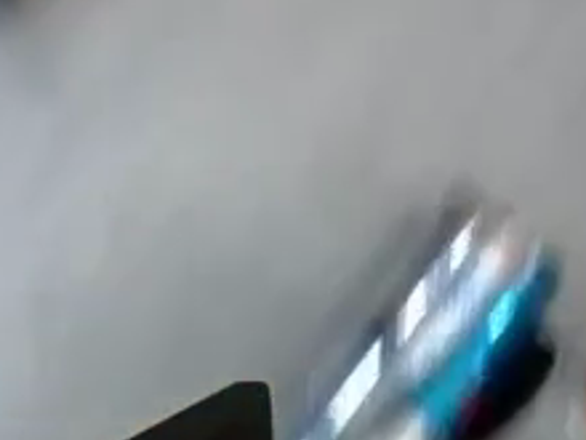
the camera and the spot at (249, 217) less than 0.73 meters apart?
yes
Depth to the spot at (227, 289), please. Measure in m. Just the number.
0.304
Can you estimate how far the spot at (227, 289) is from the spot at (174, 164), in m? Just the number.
0.046
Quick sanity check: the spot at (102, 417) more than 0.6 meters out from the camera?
no
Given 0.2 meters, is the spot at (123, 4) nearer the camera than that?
no
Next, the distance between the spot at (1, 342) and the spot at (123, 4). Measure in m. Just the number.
0.116
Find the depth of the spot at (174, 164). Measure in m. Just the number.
0.302
